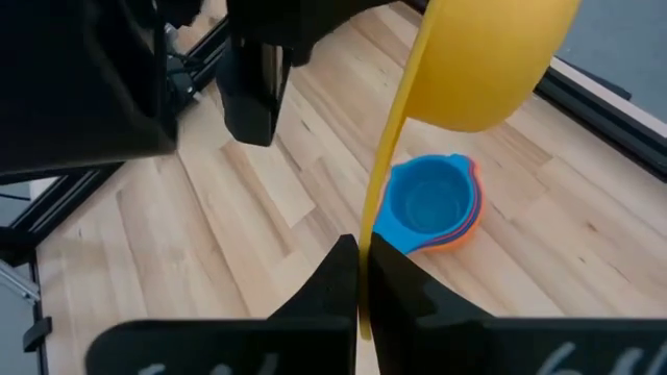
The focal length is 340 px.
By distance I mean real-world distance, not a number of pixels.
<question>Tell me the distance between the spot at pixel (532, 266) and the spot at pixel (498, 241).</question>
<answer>Approximately 3.3cm.</answer>
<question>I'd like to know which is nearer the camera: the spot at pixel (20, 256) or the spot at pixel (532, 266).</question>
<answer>The spot at pixel (532, 266).</answer>
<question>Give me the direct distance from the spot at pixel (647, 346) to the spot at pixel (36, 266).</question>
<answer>Approximately 77.7cm.</answer>
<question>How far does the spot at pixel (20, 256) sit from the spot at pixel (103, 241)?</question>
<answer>Approximately 18.3cm.</answer>
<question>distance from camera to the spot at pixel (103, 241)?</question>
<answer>Approximately 53.1cm.</answer>
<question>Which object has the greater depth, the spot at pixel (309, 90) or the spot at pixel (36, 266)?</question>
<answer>The spot at pixel (36, 266).</answer>
